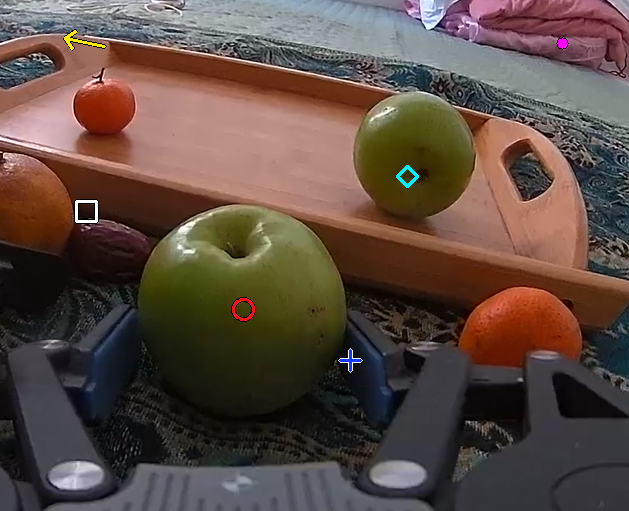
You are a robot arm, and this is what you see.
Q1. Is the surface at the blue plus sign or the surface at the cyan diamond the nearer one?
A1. The surface at the blue plus sign.

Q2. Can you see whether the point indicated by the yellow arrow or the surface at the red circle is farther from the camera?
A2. The point indicated by the yellow arrow.

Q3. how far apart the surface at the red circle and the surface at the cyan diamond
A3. Around 0.148 m.

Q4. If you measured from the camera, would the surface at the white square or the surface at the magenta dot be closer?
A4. The surface at the white square.

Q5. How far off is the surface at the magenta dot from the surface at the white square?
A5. Around 1.367 m.

